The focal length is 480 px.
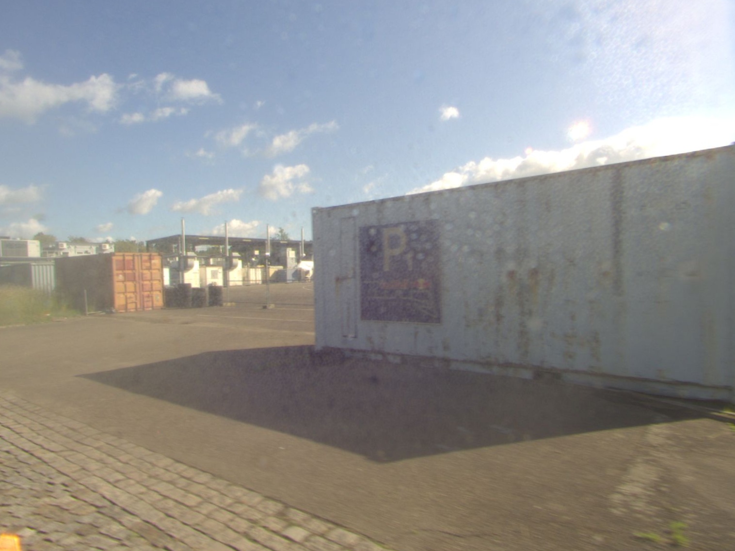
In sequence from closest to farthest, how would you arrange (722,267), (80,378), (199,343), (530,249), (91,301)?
1. (722,267)
2. (530,249)
3. (80,378)
4. (199,343)
5. (91,301)

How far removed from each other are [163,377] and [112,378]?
789 mm

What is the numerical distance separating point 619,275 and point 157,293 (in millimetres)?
20353

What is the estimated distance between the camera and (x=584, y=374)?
19.5 ft

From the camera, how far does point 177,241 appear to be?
7088 centimetres

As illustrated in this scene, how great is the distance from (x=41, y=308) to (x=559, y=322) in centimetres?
1904

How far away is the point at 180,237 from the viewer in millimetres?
62582

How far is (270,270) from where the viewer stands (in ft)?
249

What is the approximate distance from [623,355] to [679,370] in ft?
1.74

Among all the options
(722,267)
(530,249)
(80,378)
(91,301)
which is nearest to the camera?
(722,267)

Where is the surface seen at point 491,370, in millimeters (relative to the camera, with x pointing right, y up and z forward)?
(1706, -1268, 6688)

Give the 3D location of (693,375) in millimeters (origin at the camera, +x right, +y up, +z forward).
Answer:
(3478, -1039, 5336)

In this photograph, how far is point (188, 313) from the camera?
1806 centimetres

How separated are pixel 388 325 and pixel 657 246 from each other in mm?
3745

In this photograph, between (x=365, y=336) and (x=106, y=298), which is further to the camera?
(x=106, y=298)

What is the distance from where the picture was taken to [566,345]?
608 centimetres

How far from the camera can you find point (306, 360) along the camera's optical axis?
26.3ft

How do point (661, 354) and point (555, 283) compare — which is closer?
point (661, 354)

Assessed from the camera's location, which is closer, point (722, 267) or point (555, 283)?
point (722, 267)

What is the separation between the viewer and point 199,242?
74067 mm

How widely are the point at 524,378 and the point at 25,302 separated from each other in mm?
18825

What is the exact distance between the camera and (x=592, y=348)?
5901 mm

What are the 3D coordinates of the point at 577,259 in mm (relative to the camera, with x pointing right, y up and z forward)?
(2556, 189, 6047)
